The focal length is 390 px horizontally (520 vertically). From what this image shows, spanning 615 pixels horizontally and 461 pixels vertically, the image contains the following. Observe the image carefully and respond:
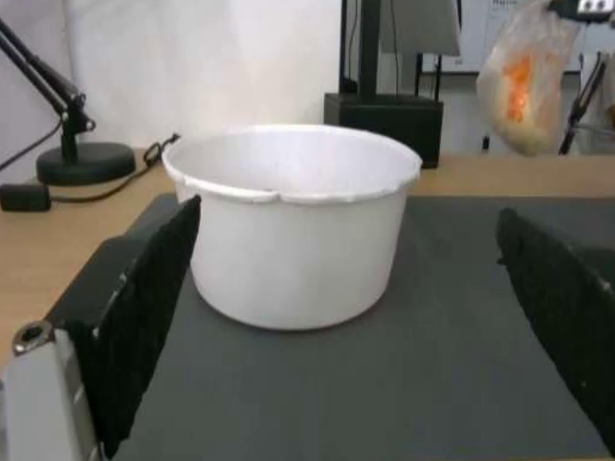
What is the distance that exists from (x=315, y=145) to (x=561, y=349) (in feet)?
1.22

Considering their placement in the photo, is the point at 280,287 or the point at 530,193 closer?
the point at 280,287

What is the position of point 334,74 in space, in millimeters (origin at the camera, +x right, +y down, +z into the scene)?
(57, -238, 780)

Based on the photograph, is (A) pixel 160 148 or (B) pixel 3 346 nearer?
(B) pixel 3 346

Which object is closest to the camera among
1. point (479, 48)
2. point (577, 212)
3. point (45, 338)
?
point (45, 338)

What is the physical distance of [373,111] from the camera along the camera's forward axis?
2.185 feet

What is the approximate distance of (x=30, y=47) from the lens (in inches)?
28.18

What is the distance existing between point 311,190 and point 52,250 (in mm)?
282

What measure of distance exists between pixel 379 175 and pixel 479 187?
30.5cm

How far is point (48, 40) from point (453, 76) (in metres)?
2.60

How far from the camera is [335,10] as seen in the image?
2.462ft

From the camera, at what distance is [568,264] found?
9.0cm

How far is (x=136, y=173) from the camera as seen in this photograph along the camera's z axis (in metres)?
0.64

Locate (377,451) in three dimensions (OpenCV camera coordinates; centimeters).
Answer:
(3.9, 9.2, 21.7)

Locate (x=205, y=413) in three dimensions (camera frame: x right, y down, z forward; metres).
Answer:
(-0.061, 0.083, 0.238)

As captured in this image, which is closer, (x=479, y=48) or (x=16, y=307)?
(x=16, y=307)

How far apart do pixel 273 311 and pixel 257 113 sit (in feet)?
1.83

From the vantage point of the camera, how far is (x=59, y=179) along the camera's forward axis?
59.1 centimetres

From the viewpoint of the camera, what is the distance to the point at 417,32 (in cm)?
182.8

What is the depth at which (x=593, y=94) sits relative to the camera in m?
1.96

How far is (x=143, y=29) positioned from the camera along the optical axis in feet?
2.48

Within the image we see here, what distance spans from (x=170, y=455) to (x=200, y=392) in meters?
0.04

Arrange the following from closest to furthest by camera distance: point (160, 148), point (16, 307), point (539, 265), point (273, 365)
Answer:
point (539, 265), point (273, 365), point (16, 307), point (160, 148)
